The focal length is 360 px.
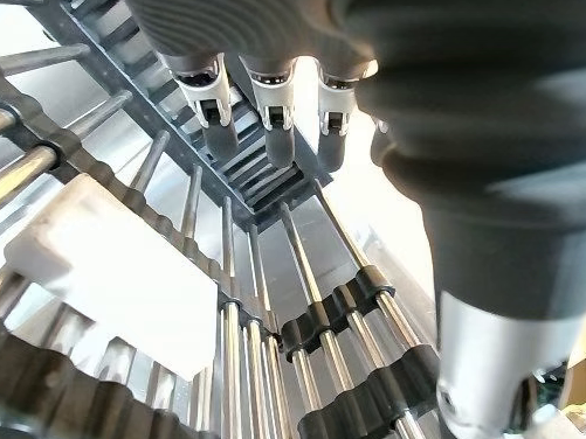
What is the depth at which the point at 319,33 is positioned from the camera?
0.080 m

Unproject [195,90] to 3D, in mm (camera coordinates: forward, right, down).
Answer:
(131, -34, -45)

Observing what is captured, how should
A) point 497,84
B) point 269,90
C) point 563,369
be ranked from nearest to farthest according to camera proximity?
1. point 497,84
2. point 563,369
3. point 269,90

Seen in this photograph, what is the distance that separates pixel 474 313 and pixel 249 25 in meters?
0.073

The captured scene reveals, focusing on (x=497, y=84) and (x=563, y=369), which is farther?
(x=563, y=369)

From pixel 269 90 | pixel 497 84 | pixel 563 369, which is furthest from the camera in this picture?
pixel 269 90

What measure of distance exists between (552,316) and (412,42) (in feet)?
0.164

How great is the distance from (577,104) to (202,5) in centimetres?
6.8

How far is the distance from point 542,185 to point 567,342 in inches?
1.31

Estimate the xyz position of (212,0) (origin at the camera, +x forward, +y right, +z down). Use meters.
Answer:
(0.074, -0.016, -0.043)

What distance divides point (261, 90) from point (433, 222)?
4.13 inches

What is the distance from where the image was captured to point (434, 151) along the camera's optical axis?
5.8 centimetres

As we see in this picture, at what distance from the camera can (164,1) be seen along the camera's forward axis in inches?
3.00

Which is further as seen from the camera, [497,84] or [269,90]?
[269,90]

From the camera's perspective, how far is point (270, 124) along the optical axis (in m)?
0.174

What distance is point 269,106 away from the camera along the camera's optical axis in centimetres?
15.9

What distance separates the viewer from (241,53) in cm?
9.0

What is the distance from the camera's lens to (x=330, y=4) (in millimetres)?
60

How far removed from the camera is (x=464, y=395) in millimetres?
76

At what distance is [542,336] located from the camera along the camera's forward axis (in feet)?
0.205

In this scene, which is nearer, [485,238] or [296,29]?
[485,238]

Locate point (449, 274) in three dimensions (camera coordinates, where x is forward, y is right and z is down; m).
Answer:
(0.066, 0.029, 0.010)

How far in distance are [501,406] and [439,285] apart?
29 millimetres
